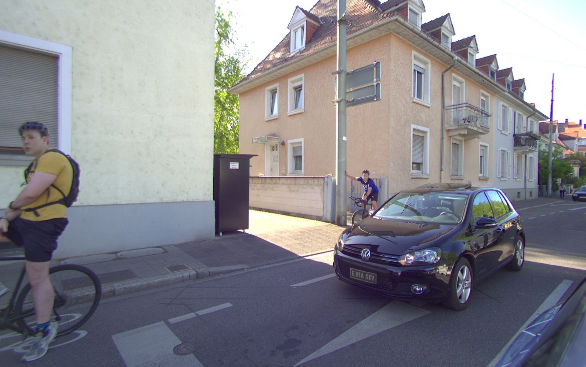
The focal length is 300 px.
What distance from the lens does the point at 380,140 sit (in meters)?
12.4

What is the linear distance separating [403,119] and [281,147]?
23.3 ft

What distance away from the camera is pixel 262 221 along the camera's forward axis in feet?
32.1

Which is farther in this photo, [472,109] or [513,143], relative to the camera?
[513,143]

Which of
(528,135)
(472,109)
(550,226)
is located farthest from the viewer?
(528,135)

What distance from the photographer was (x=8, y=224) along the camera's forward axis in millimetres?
2643

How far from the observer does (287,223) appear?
934cm

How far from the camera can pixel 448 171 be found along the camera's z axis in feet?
51.2

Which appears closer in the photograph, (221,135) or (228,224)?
(228,224)

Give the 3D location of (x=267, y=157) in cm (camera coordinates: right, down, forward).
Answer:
(-132, -136, 1859)

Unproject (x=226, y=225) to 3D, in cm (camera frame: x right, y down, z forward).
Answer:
(-155, 110, 756)

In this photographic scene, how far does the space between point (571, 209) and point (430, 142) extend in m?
10.4

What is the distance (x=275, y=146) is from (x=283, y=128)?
1.48 meters

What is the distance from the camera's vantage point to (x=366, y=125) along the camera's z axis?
13.0 m

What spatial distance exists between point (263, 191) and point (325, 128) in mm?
4479

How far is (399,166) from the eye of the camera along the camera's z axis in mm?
12547

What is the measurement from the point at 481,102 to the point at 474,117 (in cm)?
435

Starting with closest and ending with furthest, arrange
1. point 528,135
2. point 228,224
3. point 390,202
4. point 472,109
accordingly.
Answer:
point 390,202 < point 228,224 < point 472,109 < point 528,135

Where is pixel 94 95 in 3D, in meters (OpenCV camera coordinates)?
(-3.64, -1.51, 5.67)

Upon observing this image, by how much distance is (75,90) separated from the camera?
18.0 feet

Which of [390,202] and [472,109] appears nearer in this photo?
[390,202]

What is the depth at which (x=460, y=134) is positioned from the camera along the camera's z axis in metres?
16.5

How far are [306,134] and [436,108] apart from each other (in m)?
6.39
